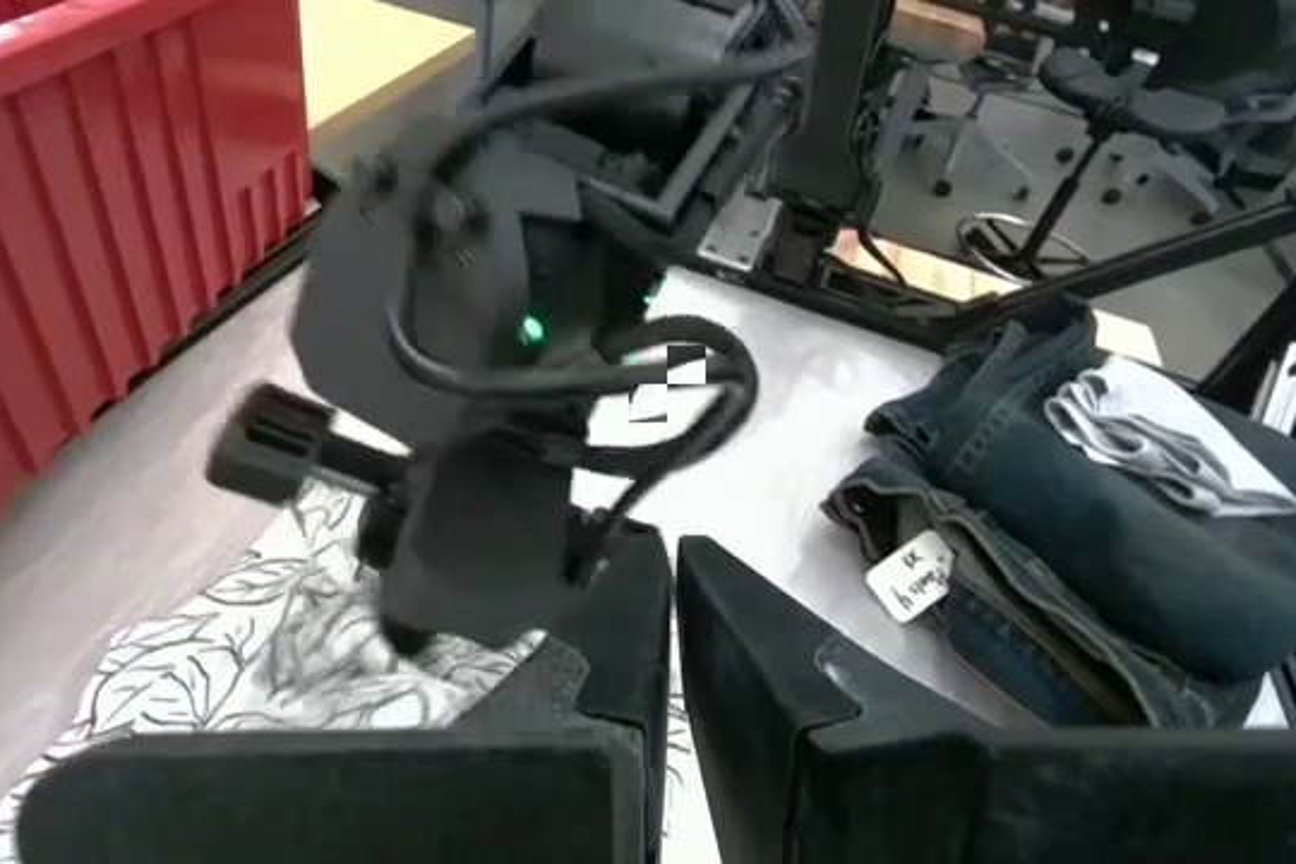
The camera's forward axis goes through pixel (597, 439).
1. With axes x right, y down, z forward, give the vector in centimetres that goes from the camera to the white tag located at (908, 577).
[18.1, 8.0, 45.2]
